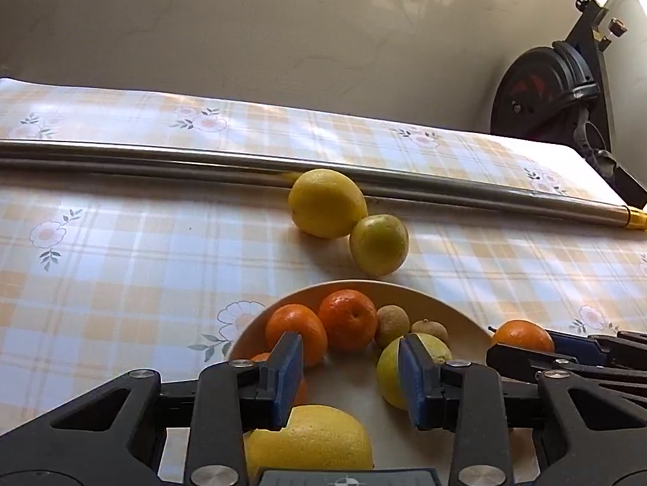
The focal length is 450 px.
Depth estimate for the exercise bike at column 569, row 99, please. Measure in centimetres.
Around 116 centimetres.
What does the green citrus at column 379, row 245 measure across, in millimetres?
roughly 47 millimetres
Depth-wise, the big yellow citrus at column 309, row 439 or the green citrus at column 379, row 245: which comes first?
That's the big yellow citrus.
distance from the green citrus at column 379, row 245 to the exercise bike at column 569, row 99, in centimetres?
That's roughly 110 centimetres.
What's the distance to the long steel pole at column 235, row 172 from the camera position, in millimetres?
Somewhere near 393 millimetres.
